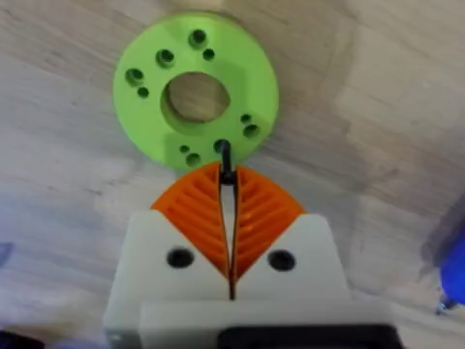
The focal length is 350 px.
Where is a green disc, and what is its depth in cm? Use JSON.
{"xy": [196, 43], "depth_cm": 17.6}
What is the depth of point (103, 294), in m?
0.306
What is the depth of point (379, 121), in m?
0.218
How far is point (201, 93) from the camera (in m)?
0.204
